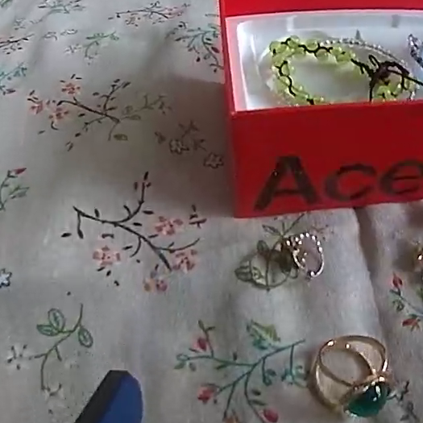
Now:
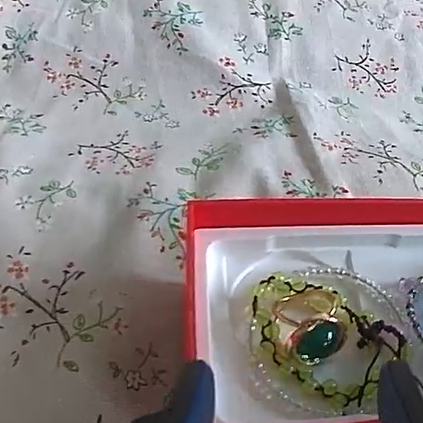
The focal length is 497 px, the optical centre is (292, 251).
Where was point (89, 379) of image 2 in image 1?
[137, 144]
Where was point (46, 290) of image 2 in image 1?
[96, 99]
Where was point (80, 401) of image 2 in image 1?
[128, 166]
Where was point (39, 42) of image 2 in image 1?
out of view
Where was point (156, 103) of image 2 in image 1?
out of view
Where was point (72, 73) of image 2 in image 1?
out of view
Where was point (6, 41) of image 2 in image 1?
out of view
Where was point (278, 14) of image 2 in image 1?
out of view
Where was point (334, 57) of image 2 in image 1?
out of view
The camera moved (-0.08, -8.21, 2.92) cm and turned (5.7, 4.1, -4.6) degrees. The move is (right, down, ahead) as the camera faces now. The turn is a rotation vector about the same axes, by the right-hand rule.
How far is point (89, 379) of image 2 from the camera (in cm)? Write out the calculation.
Same point in image 1: (137, 144)
Lens distortion: too large to triangulate
Depth: about 18.3 cm
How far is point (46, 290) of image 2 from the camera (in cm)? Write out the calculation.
Same point in image 1: (96, 99)
Lens distortion: too large to triangulate
Depth: about 20.7 cm
